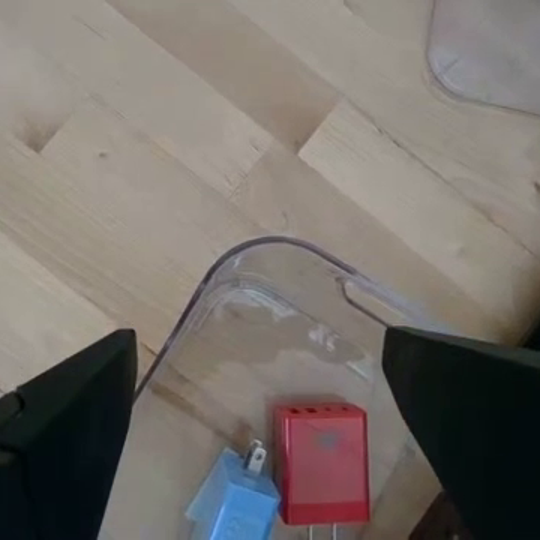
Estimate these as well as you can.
Relative to the gripper, the red charger seen at [318, 428] is on the right.
Ignoring sideways offset, the red charger seen at [318, 428] is ahead of the fingertips along the gripper's pointing direction by 11 cm.
Seen from the wrist camera, the red charger seen at [318, 428] sits off the gripper axis vertically, at 11 cm down.
